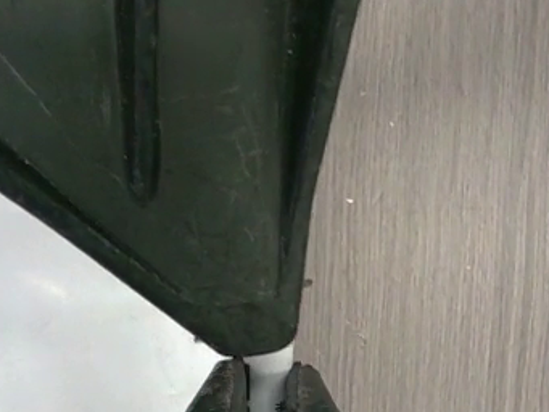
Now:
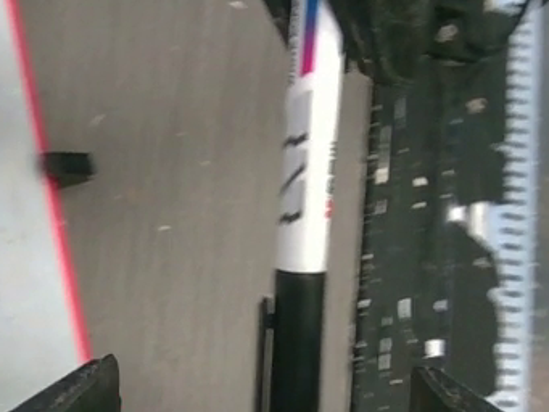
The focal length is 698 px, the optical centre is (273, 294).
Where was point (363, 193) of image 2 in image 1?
out of view
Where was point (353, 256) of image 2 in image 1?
out of view
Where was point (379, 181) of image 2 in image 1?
out of view
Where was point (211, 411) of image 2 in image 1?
[406, 392]
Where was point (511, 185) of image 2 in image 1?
out of view
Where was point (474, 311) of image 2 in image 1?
out of view
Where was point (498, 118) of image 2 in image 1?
out of view
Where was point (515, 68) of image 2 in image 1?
out of view
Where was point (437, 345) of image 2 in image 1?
out of view
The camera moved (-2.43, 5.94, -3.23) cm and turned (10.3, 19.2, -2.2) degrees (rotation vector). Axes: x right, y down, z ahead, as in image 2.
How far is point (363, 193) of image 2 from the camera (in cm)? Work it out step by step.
Match in image 1: out of view, so can't triangulate
Estimated depth ≈ 47.1 cm
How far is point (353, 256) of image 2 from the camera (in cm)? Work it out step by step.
Match in image 1: out of view, so can't triangulate
Estimated depth ≈ 46.4 cm
